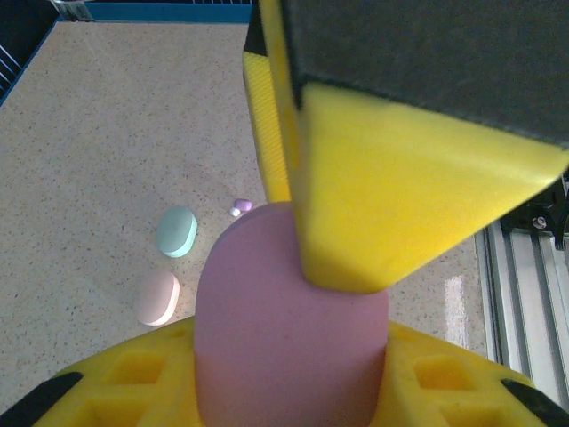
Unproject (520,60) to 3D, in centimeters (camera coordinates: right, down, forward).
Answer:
(2.6, -1.7, 3.8)

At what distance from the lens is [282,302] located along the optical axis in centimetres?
6.8

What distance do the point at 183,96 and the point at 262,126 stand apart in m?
0.47

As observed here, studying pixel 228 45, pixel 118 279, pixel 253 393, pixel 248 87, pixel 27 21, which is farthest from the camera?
pixel 27 21

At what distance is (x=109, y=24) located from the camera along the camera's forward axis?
0.63m

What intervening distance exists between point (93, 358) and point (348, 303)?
0.05 metres

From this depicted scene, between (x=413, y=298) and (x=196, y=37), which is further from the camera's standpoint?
(x=196, y=37)

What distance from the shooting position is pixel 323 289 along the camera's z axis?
69 millimetres

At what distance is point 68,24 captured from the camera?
25.09 inches

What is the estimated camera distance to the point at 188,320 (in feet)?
0.27

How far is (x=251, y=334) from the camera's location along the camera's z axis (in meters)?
0.07

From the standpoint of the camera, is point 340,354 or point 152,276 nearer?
point 340,354

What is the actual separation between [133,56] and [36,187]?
26.7 centimetres

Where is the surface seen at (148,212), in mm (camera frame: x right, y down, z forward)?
(-173, -1, 438)

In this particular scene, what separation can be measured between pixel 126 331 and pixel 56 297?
0.10 metres

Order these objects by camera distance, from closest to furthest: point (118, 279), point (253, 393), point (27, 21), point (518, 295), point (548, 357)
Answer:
point (253, 393), point (548, 357), point (518, 295), point (118, 279), point (27, 21)

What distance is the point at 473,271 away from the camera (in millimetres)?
369

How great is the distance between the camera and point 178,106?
0.52 m

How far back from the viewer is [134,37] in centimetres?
60.2

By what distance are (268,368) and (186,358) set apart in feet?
0.05

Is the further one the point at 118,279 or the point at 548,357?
the point at 118,279

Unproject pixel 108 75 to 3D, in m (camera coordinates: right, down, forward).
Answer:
(-0.288, -0.226, 0.563)
